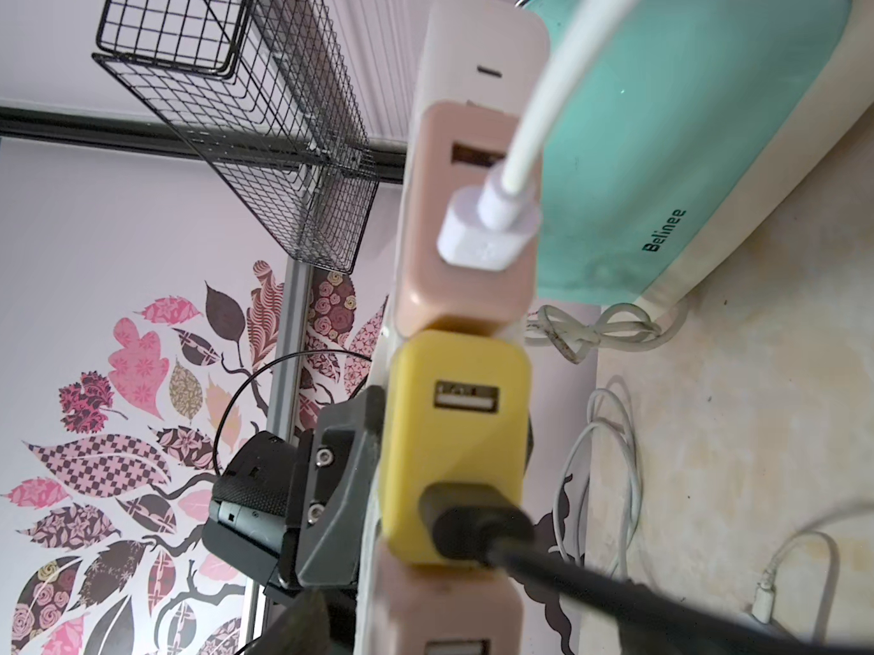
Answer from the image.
<question>How big is the sideways gap from the hand to the yellow charger block, and which way? Use a full sentence.</question>
<answer>Taken left-right from the claw, the yellow charger block is located 0.1 inches to the left.</answer>
<question>up/down in my cam frame to face the yellow charger block
Use a full sentence.</question>
<answer>For the fingers to point right at the yellow charger block, the wrist-cam view says move up.</answer>
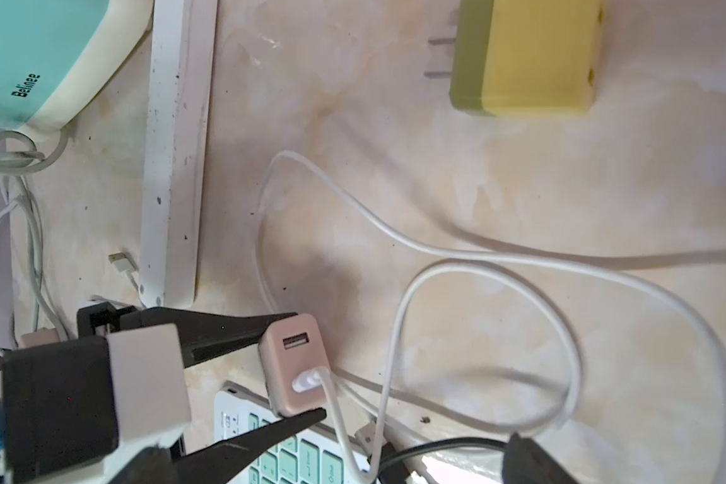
<question>How big is the sideways gap from the hand to the yellow charger, and which way? Use a full sentence.</question>
<answer>Taken left-right from the claw, the yellow charger is located 2.6 inches to the right.</answer>
<question>up/down in my cam frame to face the yellow charger
Use a full sentence.</question>
<answer>For the fingers to point right at the yellow charger, the wrist-cam view says move up.</answer>
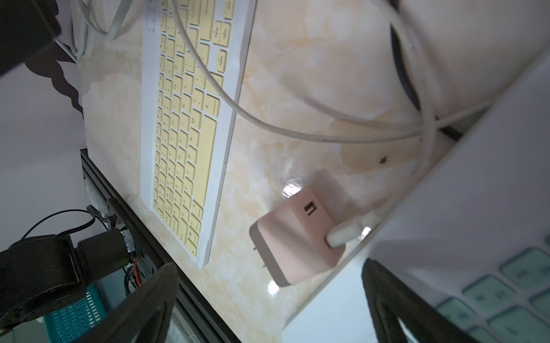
<question>How big is the sideways gap from the hand to the pink charger block, and which way? Use a full sentence.</question>
<answer>Taken left-right from the claw, the pink charger block is located 0.4 inches to the right.</answer>
<question>up/down in my cam frame to face the yellow keyboard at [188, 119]
Use a full sentence.</question>
<answer>For the fingers to point right at the yellow keyboard, the wrist-cam view says move up.</answer>
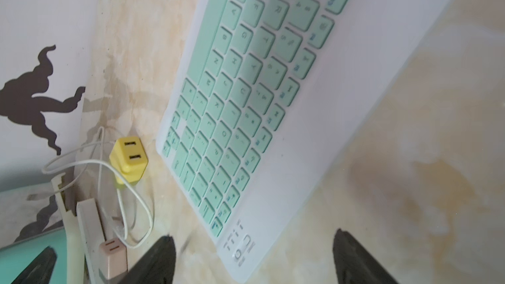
<question>How big is the sideways gap from the hand to the wireless keyboard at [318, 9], and which way? Use a full sentence.</question>
<answer>Taken left-right from the claw, the wireless keyboard is located 1.4 inches to the right.</answer>
<question>up/down in my cam frame to face the wireless keyboard
Use a full sentence.</question>
<answer>For the fingers to point right at the wireless keyboard, the wrist-cam view says move up.</answer>
